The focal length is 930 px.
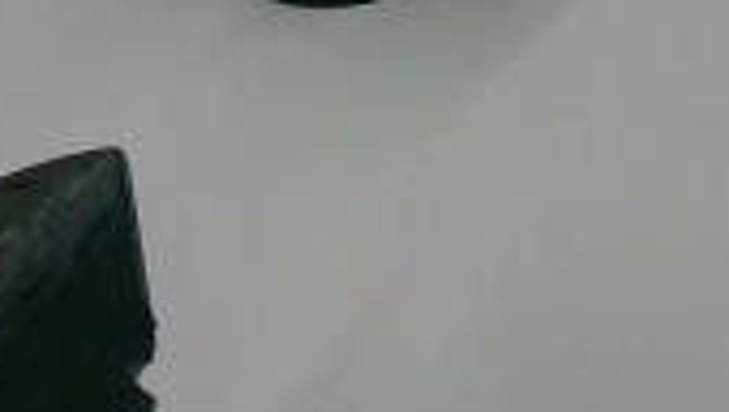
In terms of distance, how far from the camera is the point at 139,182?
0.249m

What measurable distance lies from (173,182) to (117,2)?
11.2cm

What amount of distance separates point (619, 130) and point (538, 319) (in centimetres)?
6.2

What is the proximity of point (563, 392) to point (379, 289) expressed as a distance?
1.92 inches

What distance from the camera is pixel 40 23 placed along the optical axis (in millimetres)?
335

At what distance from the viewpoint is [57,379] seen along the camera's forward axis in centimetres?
8.5

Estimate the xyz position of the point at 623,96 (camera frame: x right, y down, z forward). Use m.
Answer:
(0.065, -0.028, 0.228)

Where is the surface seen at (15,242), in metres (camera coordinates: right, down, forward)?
(-0.028, 0.003, 0.082)

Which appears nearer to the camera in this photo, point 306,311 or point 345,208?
point 306,311

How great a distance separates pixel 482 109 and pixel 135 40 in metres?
0.126

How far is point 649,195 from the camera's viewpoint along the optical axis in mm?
200

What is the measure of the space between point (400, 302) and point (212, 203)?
63 mm

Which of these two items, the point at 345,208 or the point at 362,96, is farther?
the point at 362,96

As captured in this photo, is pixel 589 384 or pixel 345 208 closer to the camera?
pixel 589 384

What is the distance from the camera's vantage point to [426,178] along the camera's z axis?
0.223 m

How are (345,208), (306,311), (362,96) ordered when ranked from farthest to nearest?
(362,96)
(345,208)
(306,311)

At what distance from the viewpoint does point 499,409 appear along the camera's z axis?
0.551 feet

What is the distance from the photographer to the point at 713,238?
0.186 metres

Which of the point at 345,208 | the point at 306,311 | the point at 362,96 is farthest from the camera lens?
the point at 362,96

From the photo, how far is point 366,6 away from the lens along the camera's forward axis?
291 mm

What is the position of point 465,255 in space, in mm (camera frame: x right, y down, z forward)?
(22, 11, 201)

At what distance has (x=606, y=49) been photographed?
24.6 centimetres

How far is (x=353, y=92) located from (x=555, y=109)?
5.7cm
